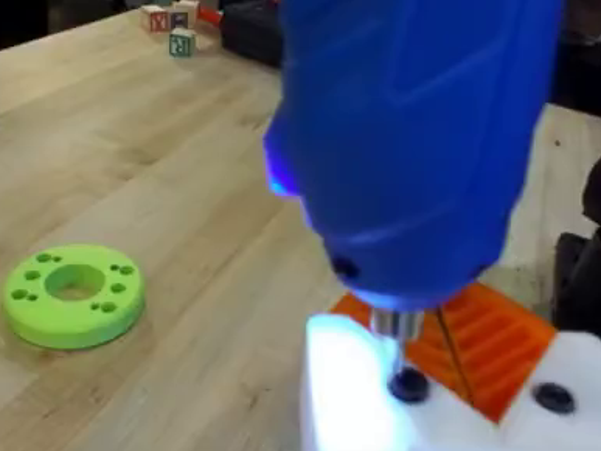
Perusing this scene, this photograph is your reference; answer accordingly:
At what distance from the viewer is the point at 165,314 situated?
1.273 feet

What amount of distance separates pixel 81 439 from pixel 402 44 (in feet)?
0.929

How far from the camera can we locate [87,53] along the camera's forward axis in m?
0.760

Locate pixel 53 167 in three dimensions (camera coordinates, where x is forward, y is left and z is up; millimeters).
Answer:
(519, 229, 54)

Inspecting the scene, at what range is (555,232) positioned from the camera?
0.566 m

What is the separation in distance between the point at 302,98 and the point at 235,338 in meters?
0.287

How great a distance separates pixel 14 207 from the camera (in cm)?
46.2

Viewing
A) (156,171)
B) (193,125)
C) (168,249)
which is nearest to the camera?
(168,249)

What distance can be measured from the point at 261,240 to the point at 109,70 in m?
0.390

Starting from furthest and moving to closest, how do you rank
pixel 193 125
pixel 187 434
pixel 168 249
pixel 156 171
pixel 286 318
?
pixel 193 125 → pixel 156 171 → pixel 168 249 → pixel 286 318 → pixel 187 434

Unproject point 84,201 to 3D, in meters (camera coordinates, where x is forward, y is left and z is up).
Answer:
(0.483, 0.186, 0.021)

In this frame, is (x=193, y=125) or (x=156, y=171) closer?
(x=156, y=171)

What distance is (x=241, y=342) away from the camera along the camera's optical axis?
37.7cm

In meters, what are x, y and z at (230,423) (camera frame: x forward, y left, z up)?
(0.324, 0.041, -0.115)

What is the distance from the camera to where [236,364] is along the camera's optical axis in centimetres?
36.1

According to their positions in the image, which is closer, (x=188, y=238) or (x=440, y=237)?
(x=440, y=237)

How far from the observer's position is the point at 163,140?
1.952 ft

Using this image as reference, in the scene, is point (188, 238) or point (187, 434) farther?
point (188, 238)

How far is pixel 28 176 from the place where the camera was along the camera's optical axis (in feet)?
1.644

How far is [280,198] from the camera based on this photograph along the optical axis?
1.763 feet

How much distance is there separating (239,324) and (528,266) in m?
0.274

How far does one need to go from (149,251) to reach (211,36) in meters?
0.555

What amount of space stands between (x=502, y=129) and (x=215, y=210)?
408 millimetres
